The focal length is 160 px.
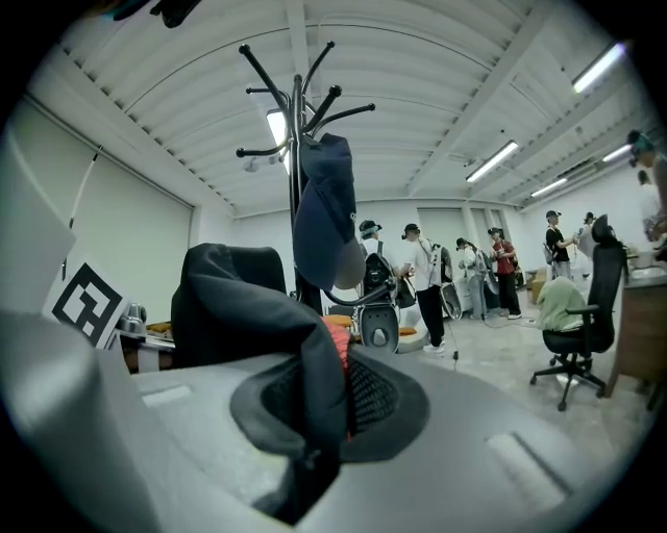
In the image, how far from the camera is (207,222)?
2216 mm

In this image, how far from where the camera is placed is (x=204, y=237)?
6.999 feet

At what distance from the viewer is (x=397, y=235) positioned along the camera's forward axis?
10.144 ft

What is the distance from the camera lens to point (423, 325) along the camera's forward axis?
7.037 feet

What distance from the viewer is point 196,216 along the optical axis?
2.022 m

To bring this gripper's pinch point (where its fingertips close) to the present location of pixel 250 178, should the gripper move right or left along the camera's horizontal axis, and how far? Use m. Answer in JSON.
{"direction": "left", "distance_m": 1.390}

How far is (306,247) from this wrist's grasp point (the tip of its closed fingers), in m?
0.105

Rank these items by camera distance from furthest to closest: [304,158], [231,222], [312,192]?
[231,222]
[304,158]
[312,192]

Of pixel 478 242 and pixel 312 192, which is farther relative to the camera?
pixel 478 242

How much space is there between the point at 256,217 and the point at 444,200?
173.70 inches

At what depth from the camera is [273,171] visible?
7.114 feet

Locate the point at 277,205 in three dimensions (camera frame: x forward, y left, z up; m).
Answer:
(3.009, 1.183, 1.236)

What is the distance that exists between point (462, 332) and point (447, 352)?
0.703 meters

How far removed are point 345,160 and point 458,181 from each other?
13.296 feet

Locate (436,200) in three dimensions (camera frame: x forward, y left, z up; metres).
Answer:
(3.230, -2.418, 1.565)

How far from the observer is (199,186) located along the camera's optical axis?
189.8 centimetres

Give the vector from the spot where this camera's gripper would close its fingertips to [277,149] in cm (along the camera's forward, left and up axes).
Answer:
(17.1, 11.5, 30.0)

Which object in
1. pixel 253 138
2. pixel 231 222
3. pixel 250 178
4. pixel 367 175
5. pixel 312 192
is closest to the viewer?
pixel 312 192

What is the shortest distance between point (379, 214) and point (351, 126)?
6.154 feet

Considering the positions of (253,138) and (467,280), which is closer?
(253,138)

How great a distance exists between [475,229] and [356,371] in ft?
15.087

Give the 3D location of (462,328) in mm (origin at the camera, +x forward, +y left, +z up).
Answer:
(2106, -2127, -1057)

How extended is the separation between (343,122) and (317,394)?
90.35 inches

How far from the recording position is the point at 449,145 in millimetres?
1610

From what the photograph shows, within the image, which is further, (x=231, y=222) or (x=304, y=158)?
(x=231, y=222)

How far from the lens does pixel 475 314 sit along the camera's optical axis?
2263 millimetres

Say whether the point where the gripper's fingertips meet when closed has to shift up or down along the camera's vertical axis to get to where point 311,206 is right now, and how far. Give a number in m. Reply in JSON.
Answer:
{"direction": "up", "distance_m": 0.121}
